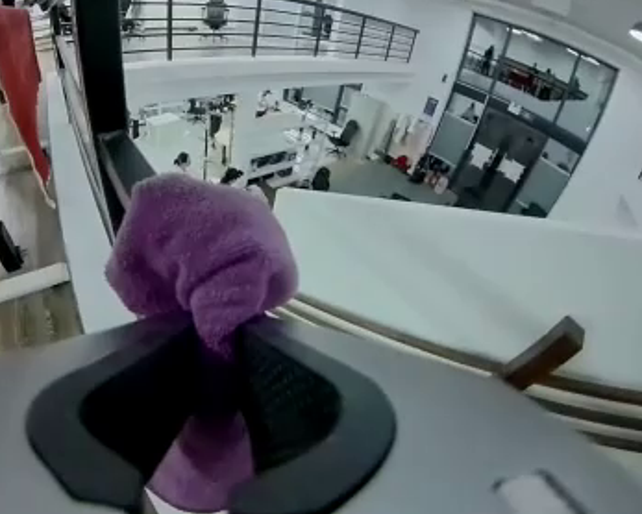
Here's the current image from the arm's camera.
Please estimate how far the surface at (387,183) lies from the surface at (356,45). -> Approx. 3.33 m.
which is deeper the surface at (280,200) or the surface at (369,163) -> The surface at (369,163).
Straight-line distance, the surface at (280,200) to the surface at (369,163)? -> Approx. 5.85 m.
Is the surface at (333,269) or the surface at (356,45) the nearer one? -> The surface at (333,269).
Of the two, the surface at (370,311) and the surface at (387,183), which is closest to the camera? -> The surface at (370,311).
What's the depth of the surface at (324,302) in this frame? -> Approx. 2.50 m.
